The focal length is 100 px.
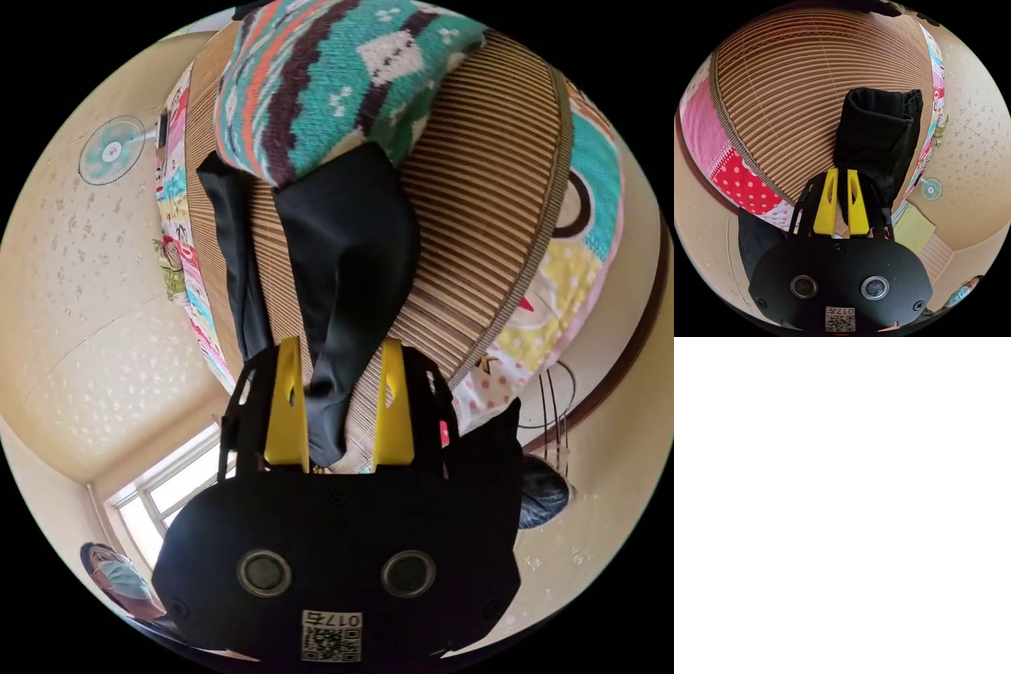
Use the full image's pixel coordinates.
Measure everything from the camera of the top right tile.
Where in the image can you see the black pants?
(875, 133)

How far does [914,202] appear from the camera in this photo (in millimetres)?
1837

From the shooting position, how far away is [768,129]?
0.297 feet

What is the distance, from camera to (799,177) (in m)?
0.148

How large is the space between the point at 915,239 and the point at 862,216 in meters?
2.477

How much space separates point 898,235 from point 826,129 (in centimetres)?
230.6

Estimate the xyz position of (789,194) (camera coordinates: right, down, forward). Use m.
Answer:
(-0.093, 0.039, 0.152)

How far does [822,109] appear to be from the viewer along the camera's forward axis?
0.379 feet

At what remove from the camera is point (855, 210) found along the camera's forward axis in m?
0.076

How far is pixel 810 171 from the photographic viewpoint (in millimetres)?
156

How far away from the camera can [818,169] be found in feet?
0.541

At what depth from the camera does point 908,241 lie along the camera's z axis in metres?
1.485

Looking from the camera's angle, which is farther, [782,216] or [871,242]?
[782,216]

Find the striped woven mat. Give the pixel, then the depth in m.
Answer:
[786, 91], 0.079 m

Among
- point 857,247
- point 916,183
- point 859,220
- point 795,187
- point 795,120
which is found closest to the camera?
point 857,247

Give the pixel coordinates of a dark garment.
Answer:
[756,235]

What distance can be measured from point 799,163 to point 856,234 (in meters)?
0.121

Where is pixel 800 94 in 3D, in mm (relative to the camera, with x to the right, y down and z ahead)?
(-52, -92, 90)

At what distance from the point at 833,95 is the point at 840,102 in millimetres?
15

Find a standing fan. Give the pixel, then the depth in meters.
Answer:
(932, 189), 1.032 meters

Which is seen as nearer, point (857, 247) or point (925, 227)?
point (857, 247)

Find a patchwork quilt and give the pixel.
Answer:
(726,168)

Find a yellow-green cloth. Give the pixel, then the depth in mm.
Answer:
(914, 229), 1589 mm
